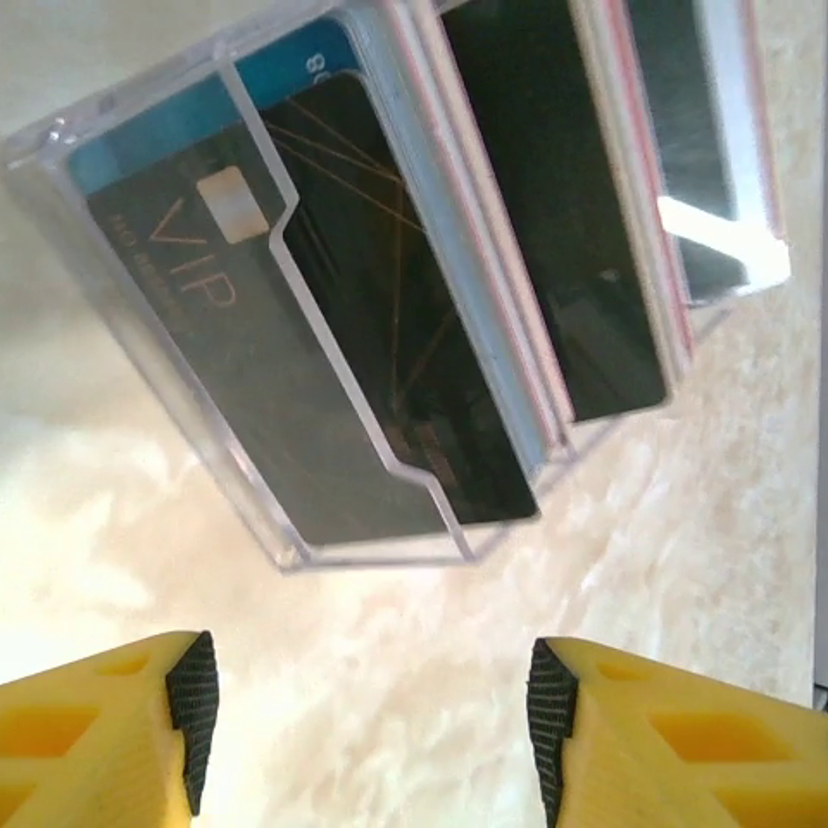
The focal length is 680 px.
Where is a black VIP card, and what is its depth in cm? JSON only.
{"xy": [514, 47], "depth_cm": 10.3}
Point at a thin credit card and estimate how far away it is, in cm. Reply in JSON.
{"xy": [185, 199], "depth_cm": 10.9}
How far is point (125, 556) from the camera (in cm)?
13.5
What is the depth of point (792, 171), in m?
0.375
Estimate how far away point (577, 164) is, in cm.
11.2
